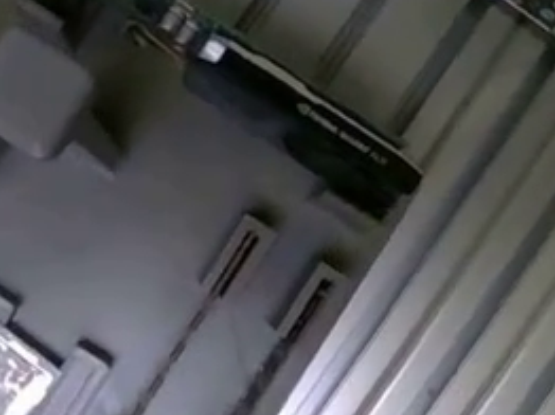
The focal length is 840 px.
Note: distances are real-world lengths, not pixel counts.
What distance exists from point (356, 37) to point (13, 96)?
0.630 ft

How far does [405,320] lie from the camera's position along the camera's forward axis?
0.37m

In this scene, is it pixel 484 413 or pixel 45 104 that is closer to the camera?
pixel 45 104

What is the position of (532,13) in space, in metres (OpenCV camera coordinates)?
(0.106, -0.081, 0.366)

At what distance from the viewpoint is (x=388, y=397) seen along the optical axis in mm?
371

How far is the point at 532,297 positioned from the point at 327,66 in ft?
0.45

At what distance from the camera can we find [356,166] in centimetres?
30.2

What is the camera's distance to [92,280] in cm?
35.3

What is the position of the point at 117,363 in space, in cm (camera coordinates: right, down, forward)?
(-6.9, 6.7, 35.4)

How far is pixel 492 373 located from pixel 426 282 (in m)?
0.05

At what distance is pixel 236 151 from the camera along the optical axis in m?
0.36

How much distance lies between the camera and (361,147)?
0.963 ft

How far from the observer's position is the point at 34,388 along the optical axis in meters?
0.34

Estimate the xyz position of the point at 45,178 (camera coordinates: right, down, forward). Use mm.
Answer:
(-99, -12, 352)

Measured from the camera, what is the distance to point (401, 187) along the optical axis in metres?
0.30

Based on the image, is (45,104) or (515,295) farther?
(515,295)

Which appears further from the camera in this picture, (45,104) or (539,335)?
(539,335)

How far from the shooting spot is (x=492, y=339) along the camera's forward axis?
0.38 m

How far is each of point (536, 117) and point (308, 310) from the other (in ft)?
0.44

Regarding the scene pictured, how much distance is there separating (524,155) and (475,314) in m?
0.07

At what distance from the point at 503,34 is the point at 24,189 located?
21.9 cm
